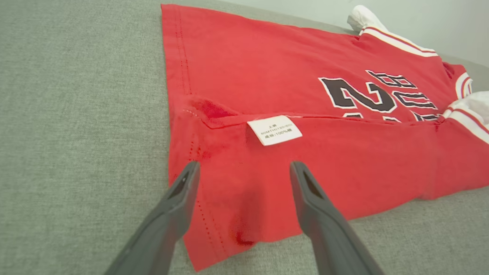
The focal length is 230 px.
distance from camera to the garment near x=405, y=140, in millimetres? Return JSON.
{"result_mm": 192}
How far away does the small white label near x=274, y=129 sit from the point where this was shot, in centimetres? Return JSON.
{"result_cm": 14.3}
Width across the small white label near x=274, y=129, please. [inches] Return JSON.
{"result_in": 1.1}
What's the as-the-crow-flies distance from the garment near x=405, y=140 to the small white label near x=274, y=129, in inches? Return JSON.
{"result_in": 5.1}
